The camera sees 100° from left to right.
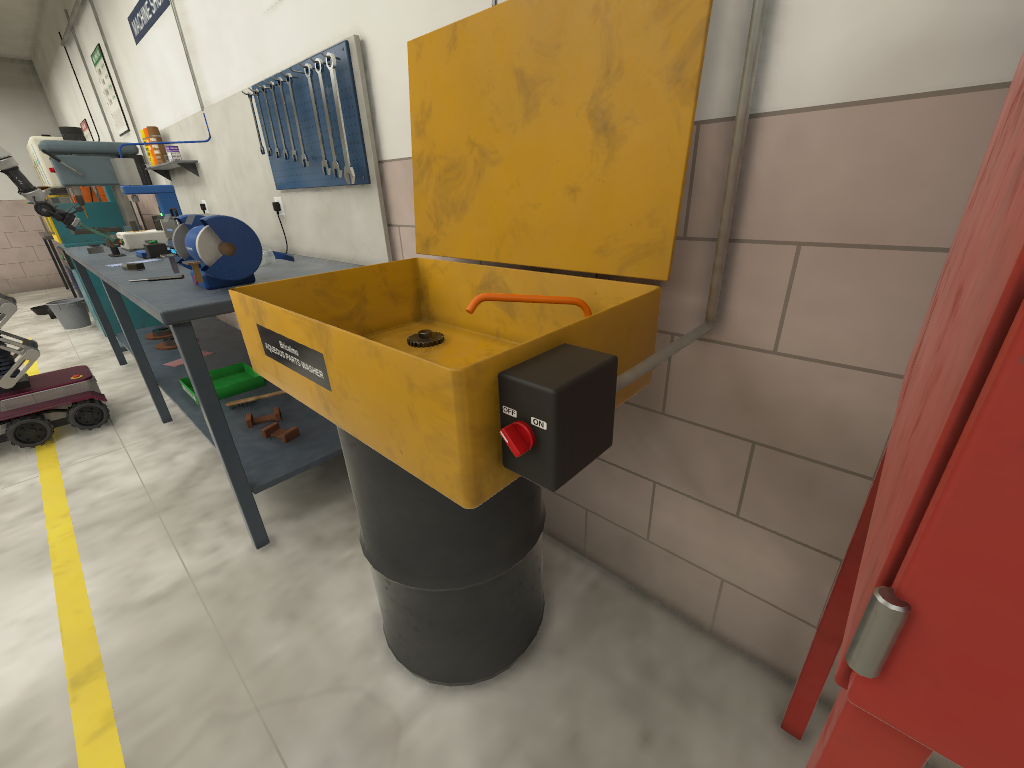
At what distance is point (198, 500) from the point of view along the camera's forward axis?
177.2cm

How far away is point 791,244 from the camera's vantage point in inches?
29.88

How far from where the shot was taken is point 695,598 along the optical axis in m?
1.168

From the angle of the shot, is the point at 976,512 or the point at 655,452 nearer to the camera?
the point at 976,512

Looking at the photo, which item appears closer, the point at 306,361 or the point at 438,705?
the point at 306,361

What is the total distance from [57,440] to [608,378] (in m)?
3.063

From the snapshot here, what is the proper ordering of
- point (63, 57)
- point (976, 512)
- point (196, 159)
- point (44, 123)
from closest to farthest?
point (976, 512)
point (196, 159)
point (63, 57)
point (44, 123)

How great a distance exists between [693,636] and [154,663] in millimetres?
1448

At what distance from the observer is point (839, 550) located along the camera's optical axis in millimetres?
875

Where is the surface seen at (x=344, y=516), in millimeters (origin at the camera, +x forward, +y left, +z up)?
(1650, 641, -507)

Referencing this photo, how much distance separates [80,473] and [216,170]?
171.5 cm

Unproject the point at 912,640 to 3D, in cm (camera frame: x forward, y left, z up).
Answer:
(19.9, -18.4, -11.8)

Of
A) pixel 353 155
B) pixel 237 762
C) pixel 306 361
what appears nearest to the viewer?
pixel 306 361

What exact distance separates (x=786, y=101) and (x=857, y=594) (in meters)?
0.763

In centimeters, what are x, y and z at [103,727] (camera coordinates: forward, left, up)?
(101.7, 96.3, -81.0)

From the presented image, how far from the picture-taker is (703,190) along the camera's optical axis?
0.825m

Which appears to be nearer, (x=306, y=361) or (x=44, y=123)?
(x=306, y=361)

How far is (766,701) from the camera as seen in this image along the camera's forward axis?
39.91 inches

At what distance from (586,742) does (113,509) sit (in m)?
1.961

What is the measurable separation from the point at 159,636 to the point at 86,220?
13.688ft

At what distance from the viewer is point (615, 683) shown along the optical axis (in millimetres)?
1063

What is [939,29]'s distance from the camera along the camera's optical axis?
22.52 inches

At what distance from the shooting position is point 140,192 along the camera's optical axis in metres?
2.154
